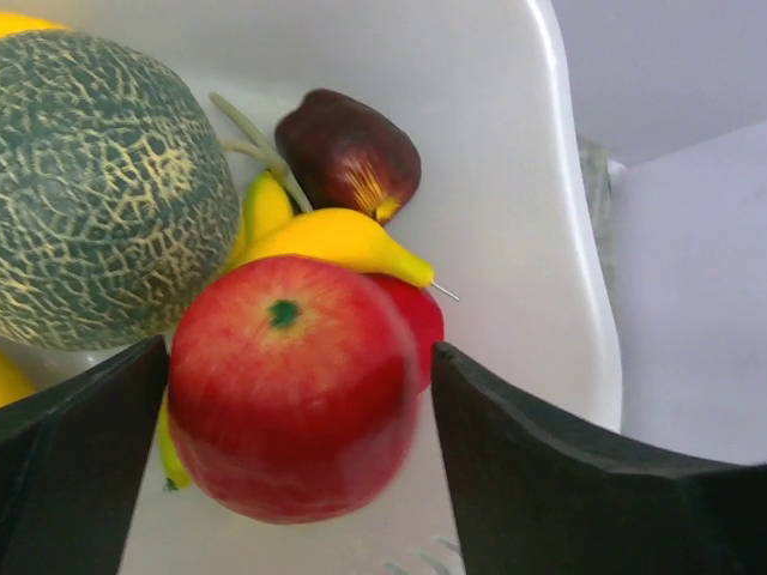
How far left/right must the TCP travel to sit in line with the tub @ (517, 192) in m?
right: 0.107 m

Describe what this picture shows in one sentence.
A dark two-fingered gripper is around a round red fruit in a white container that also holds a netted green melon and other fruit-like items.

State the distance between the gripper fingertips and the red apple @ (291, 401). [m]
about 0.028 m

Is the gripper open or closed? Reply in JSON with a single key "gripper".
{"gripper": "open"}

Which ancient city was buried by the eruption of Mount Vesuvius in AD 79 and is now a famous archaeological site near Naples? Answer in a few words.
Pompeii

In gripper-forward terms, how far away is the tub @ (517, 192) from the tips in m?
about 0.123 m

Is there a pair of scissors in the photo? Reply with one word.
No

